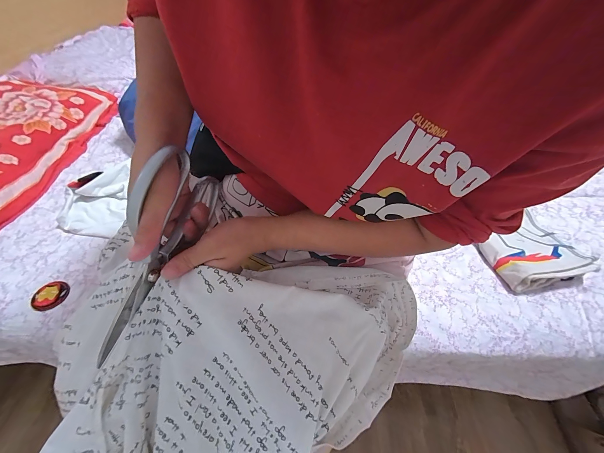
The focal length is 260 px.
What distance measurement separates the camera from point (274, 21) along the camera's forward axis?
17.4 cm

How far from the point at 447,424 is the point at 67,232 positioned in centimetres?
96.7

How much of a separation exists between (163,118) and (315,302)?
244 millimetres

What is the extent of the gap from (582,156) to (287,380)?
279mm

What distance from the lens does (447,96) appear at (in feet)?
0.505

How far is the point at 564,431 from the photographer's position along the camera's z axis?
0.655 metres

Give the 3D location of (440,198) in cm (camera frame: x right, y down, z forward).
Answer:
(10.5, -2.1, 19.4)

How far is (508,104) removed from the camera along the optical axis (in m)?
0.141

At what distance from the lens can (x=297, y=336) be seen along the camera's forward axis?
0.897 ft

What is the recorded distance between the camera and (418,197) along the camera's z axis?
7.98 inches

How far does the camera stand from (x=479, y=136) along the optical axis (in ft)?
0.515

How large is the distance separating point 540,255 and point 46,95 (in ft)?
4.122

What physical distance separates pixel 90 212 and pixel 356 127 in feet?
1.885

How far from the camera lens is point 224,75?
0.694ft

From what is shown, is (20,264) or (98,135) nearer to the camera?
(20,264)

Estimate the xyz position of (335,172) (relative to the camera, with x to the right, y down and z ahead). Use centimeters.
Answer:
(2.9, -4.6, 22.0)

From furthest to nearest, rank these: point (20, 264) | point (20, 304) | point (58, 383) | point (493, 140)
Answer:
point (20, 264), point (20, 304), point (58, 383), point (493, 140)

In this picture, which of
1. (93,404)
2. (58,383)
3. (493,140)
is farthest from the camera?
(58,383)

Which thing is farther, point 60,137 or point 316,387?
point 60,137

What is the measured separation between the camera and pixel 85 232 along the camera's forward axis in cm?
49.2

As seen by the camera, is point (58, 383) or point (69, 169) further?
point (69, 169)

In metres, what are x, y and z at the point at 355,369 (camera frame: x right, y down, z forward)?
(0.057, 0.151, 0.269)

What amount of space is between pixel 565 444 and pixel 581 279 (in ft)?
1.738
